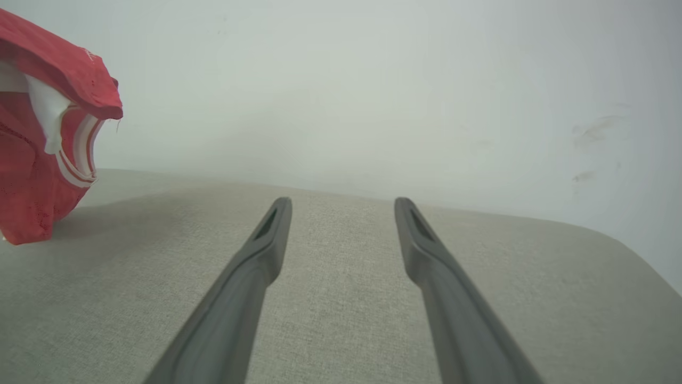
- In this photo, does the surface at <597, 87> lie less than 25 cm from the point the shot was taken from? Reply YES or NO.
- NO
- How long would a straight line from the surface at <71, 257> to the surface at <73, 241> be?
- ~3.9 cm
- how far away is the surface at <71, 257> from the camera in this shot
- ~30.9 cm
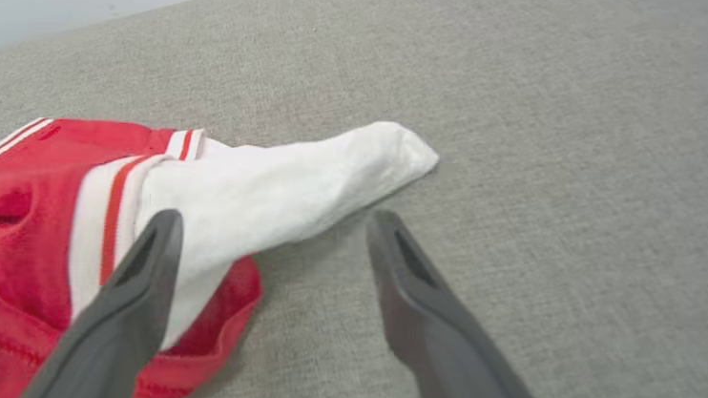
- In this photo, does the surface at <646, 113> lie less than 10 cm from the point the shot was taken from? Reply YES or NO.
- NO
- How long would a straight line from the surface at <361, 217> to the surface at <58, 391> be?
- ~14.6 cm
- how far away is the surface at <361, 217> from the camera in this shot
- ~19.7 cm
